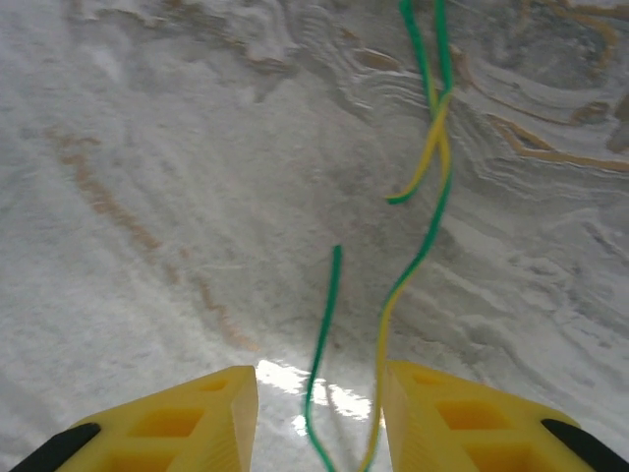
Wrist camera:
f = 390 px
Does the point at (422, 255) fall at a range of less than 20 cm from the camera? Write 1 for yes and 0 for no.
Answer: 1
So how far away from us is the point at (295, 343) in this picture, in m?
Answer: 0.13 m
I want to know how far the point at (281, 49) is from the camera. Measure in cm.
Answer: 13 cm
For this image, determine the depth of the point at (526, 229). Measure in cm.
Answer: 11 cm
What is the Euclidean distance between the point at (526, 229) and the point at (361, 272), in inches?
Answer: 2 in
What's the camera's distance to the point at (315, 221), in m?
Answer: 0.13 m
